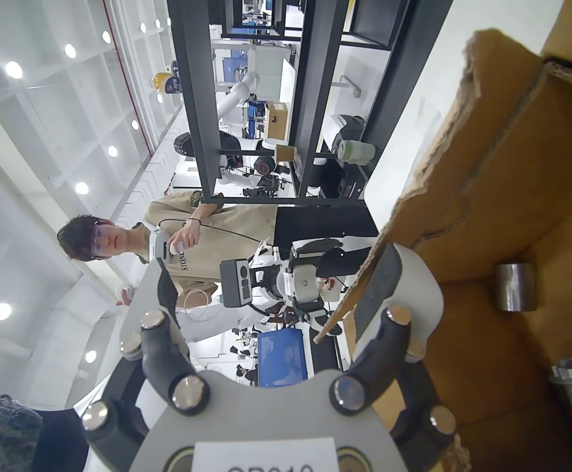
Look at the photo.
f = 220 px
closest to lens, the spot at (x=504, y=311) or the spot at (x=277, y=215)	The spot at (x=504, y=311).
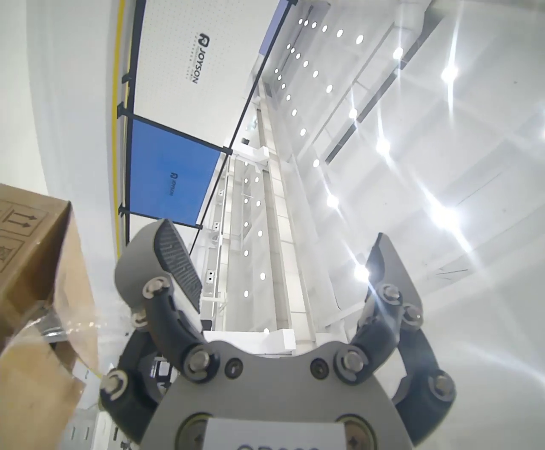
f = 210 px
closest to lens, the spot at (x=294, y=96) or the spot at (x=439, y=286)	The spot at (x=439, y=286).
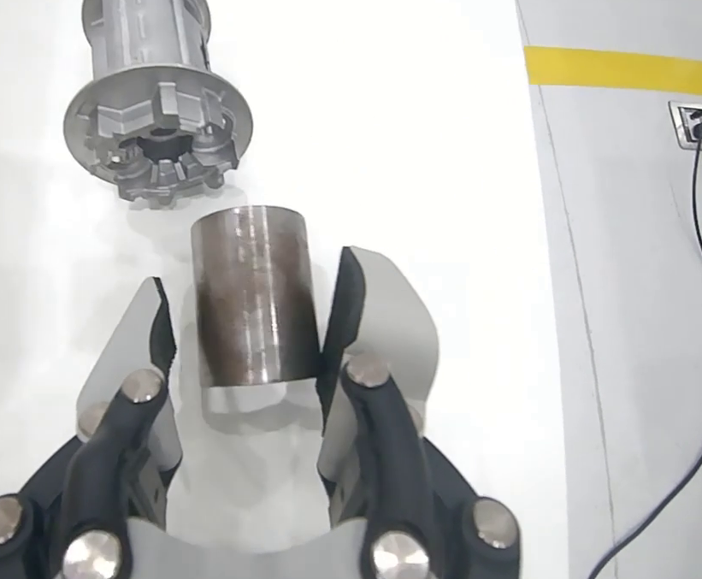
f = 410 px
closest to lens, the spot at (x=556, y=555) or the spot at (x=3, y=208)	The spot at (x=3, y=208).
